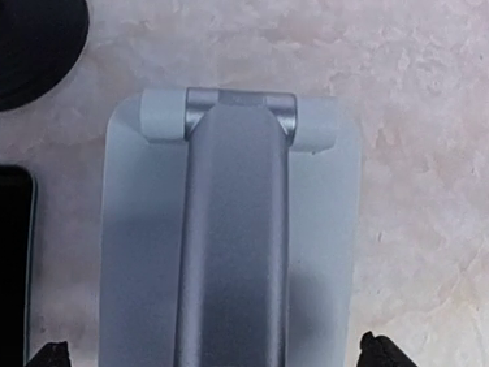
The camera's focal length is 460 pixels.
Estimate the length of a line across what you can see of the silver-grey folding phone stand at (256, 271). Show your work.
True size: about 6.5 cm
Opposite edges: (101, 268), (352, 274)
Size in the image = sqrt((352 - 101)^2 + (274 - 268)^2) = 251 px
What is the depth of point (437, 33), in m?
0.29
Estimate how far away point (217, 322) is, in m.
0.08
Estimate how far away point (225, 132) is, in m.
0.10
